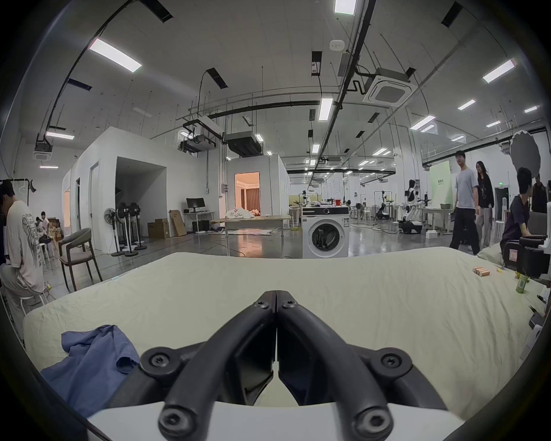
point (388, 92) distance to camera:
227.5 centimetres.
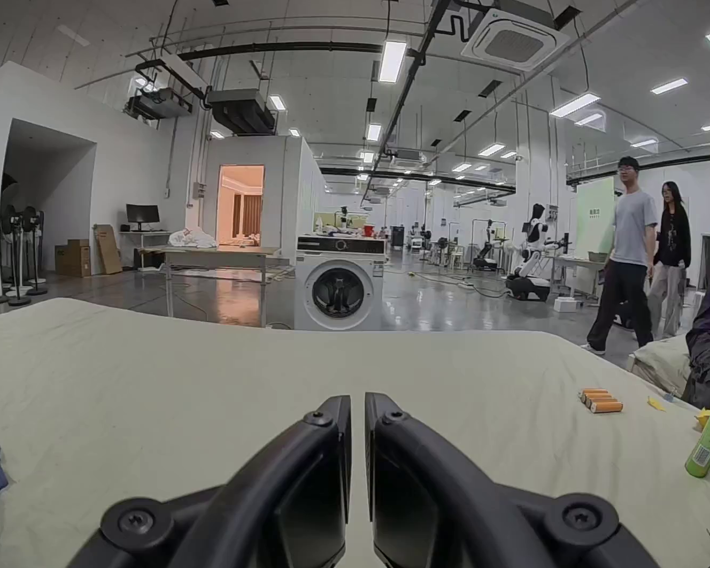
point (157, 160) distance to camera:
550.6 centimetres.
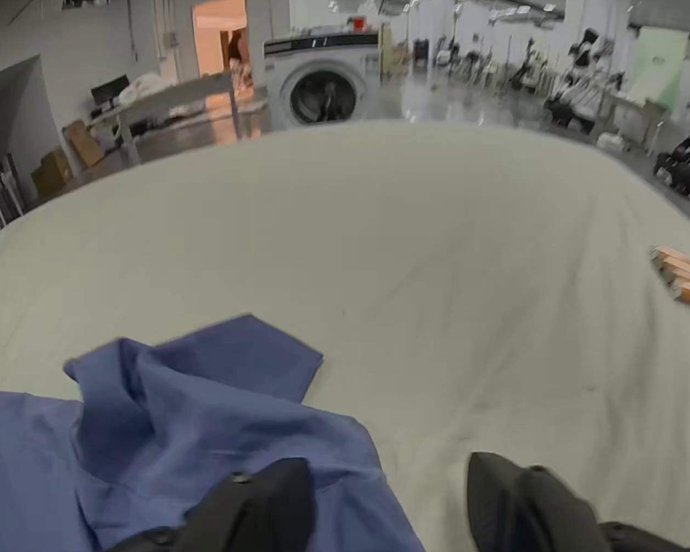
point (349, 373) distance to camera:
17.3 centimetres.
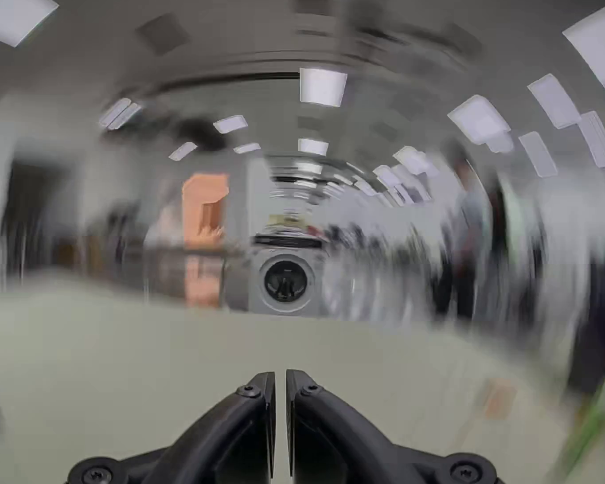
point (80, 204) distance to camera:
399.2 centimetres.
